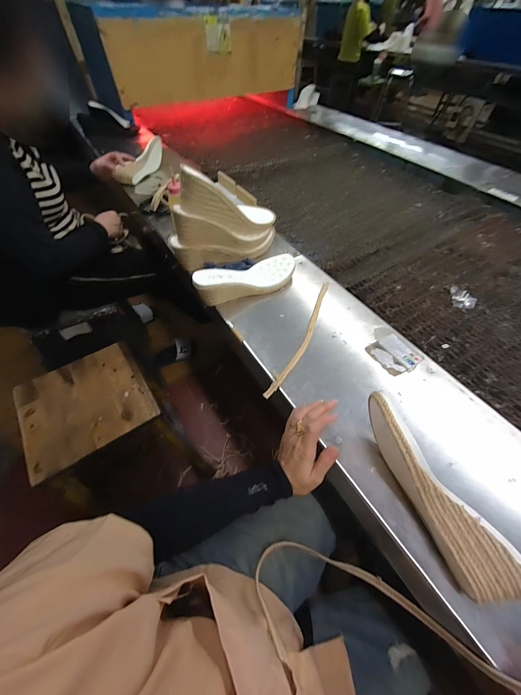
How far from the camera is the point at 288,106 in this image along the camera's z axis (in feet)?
4.834

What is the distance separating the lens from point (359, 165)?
103.4cm

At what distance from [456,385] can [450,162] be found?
42.76 inches

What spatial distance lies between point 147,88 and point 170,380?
1.305 m

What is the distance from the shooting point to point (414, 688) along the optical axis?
37.3 cm

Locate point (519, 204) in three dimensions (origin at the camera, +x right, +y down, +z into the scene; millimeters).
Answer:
(842, -464, 850)

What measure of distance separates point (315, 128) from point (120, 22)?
86.5 centimetres

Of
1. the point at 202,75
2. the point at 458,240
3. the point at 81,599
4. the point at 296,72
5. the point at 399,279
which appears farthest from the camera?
the point at 296,72

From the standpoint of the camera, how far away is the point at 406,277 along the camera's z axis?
0.643 metres

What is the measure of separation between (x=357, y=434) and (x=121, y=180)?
991 mm

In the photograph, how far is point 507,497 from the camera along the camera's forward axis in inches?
13.31

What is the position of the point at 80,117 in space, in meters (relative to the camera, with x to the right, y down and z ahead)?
(-0.733, -0.938, 1.066)

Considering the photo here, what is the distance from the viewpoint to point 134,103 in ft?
3.689

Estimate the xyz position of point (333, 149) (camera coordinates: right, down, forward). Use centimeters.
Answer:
(31.7, -85.9, 113.7)

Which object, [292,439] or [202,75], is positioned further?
[202,75]

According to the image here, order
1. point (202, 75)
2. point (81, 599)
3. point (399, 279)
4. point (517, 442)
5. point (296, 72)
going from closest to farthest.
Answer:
point (81, 599), point (517, 442), point (399, 279), point (202, 75), point (296, 72)

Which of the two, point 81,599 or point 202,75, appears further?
point 202,75

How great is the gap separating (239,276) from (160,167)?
700 millimetres

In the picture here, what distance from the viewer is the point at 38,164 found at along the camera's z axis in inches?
27.16

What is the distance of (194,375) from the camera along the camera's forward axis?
4.424ft

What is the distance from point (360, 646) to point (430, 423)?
335 mm

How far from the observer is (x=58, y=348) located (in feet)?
2.905

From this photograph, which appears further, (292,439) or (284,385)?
(284,385)
